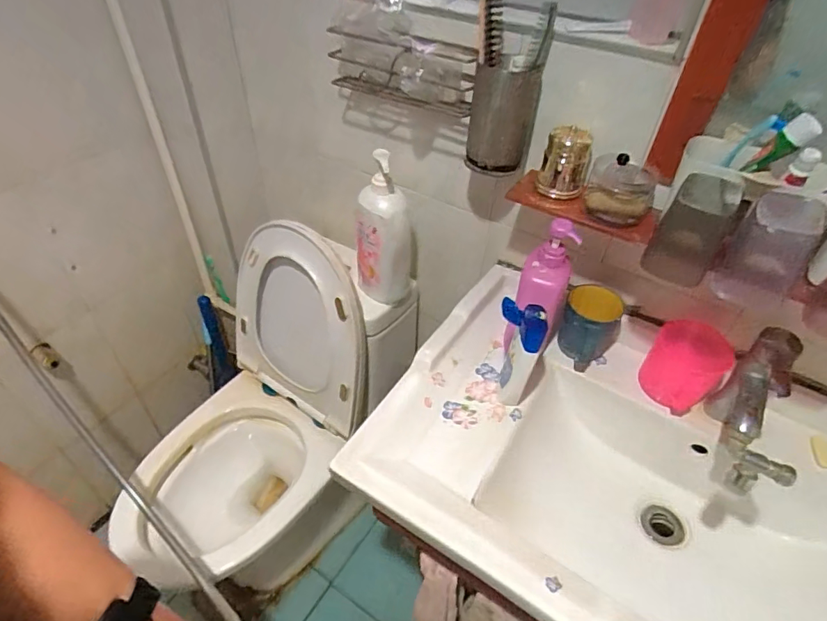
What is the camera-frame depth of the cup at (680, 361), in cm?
70.1
